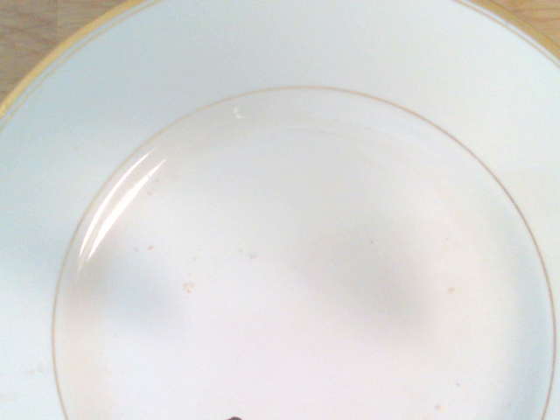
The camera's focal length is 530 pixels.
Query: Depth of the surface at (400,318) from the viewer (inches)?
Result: 6.6 in.
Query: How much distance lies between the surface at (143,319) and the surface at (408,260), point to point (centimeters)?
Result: 8.6 cm.
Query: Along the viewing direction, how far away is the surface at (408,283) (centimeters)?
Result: 16.8 cm.
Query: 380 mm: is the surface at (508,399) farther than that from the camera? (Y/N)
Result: N.
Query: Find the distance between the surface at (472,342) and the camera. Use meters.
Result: 0.167 m.
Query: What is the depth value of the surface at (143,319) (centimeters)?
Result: 17.1 cm.
